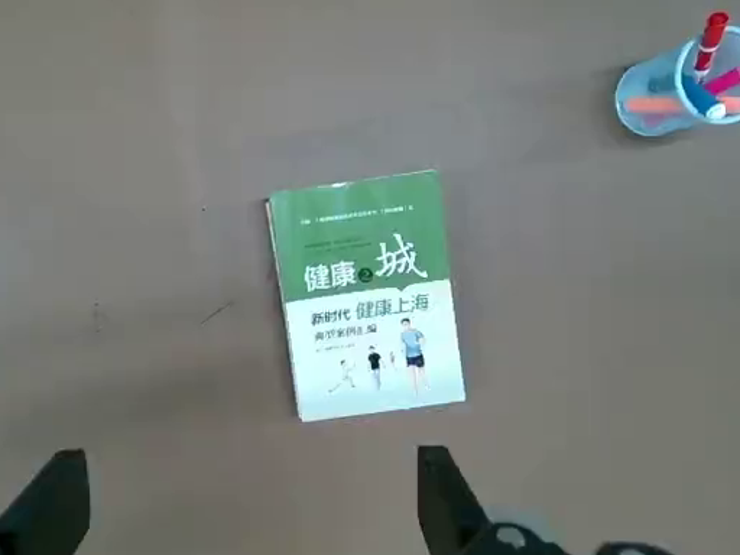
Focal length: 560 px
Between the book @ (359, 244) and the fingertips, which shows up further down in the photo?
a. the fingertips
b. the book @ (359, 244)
a.
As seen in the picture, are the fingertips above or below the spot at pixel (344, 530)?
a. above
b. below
a.
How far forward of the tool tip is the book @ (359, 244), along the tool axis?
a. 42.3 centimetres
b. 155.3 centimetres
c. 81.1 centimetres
a.
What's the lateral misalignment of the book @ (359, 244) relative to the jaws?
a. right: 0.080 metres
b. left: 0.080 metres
a.
